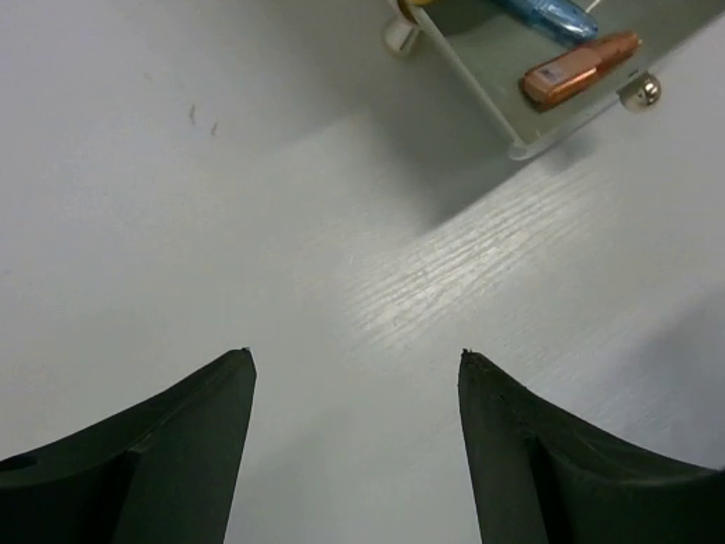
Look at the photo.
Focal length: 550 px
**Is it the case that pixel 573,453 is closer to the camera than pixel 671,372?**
Yes.

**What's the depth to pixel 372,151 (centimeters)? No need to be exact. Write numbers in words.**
Thirty-six centimetres.

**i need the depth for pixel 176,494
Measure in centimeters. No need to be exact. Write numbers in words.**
Ten centimetres.

